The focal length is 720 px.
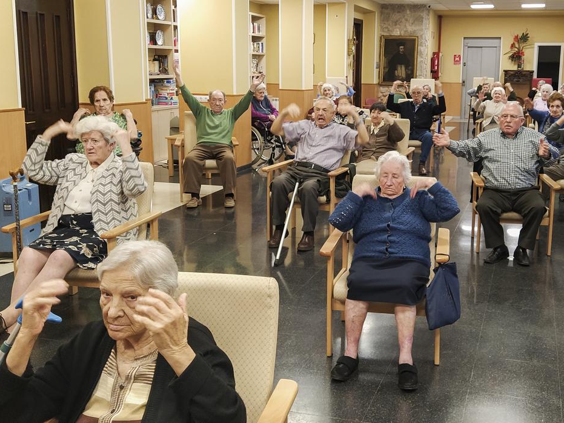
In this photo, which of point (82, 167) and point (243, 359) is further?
point (82, 167)

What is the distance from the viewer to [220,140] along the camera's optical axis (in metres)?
7.47

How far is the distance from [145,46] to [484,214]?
451 cm

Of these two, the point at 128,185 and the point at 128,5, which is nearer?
the point at 128,185

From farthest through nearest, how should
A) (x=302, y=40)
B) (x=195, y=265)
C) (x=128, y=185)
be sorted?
1. (x=302, y=40)
2. (x=195, y=265)
3. (x=128, y=185)

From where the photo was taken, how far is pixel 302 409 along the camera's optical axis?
9.93 ft

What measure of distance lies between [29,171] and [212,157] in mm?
3509

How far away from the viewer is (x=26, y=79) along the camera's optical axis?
630 centimetres

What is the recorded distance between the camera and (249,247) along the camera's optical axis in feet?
18.5

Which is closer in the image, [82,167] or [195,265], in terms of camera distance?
[82,167]

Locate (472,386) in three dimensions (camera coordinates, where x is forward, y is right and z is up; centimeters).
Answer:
(326, 85, -79)

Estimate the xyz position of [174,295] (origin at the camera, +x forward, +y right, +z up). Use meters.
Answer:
(2.04, -0.30, -0.24)

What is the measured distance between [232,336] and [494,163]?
3744mm

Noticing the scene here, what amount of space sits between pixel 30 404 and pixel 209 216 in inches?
194

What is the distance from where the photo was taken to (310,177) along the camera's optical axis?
18.9 ft

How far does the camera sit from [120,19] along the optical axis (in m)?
7.48

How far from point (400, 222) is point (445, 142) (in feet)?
6.09

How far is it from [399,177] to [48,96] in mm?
4260

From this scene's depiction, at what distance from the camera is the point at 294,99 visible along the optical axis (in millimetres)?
11969

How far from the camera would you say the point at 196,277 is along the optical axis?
2203mm

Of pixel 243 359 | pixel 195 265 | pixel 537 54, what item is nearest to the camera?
pixel 243 359

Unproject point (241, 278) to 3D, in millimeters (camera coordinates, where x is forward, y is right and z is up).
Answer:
(2181, -123, -203)

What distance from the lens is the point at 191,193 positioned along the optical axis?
709 cm
